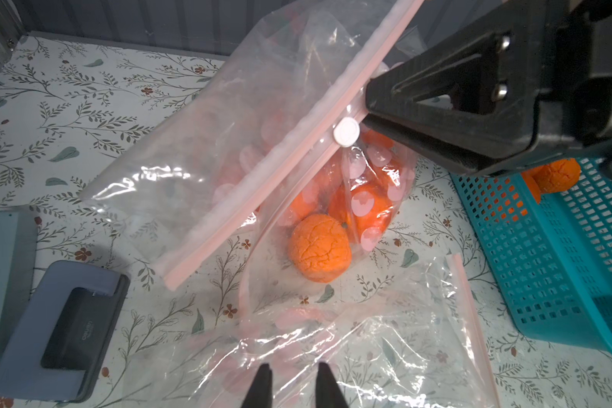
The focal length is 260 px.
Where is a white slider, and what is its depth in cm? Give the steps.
Pixel: (347, 132)
Opposite edges: (336, 143), (357, 122)
Span in the image = √((357 - 336)² + (143 - 122)²) = 30 px
Real span ≈ 1.6 cm
Depth = focal length × real span / span in the image = 260 × 1.6 / 30 = 13.9 cm
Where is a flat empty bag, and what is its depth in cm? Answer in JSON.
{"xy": [382, 359], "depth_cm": 28.4}
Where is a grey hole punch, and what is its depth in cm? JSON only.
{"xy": [62, 331], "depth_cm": 22.7}
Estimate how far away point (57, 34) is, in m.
0.43
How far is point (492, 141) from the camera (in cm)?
11.1
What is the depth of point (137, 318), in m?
0.26
